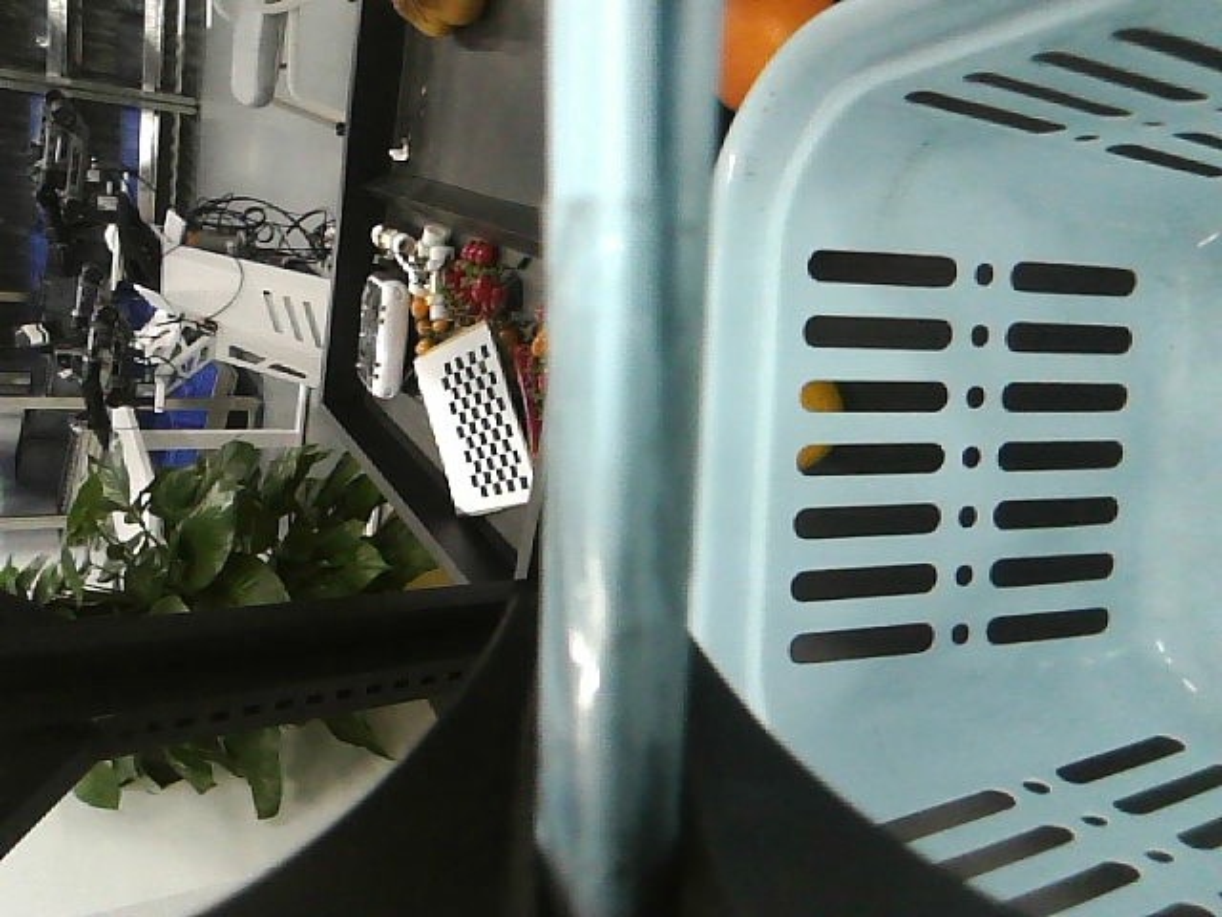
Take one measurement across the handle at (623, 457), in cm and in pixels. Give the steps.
Real span ≈ 1.2 cm
Endpoints: (544, 456), (693, 459)
Span in the image = √((693 - 544)² + (459 - 456)²) = 149 px
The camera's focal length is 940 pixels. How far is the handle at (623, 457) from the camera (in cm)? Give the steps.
Distance from the camera = focal length × real span / span in the image = 940 × 1.2 / 149 = 7.6 cm
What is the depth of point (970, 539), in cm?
27.3
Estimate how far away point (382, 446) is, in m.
1.387
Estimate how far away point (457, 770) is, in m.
0.077
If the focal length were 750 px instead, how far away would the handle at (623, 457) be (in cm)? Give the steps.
Distance from the camera = focal length × real span / span in the image = 750 × 1.2 / 149 = 6.0 cm
